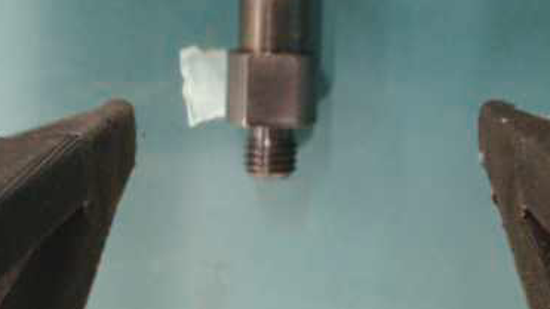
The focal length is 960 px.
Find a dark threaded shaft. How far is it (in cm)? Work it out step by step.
Pixel: (270, 147)
Edges: (246, 149), (295, 155)
Span in pixels = √((295 − 246)² + (155 − 149)²) = 49 px
Physical span ≈ 1.0 cm
Depth = focal length × physical span / span in pixels = 960 × 1.0 / 49 = 19.6 cm
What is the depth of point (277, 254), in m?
0.217
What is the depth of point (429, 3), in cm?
20.9
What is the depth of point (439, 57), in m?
0.212
